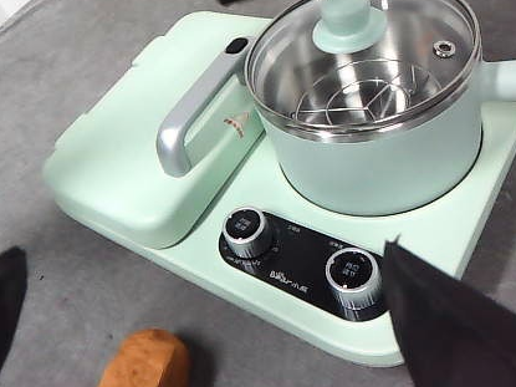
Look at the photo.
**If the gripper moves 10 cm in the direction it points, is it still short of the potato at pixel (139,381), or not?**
yes

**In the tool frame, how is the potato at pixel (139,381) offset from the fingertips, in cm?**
4 cm left, then 23 cm down, then 19 cm forward

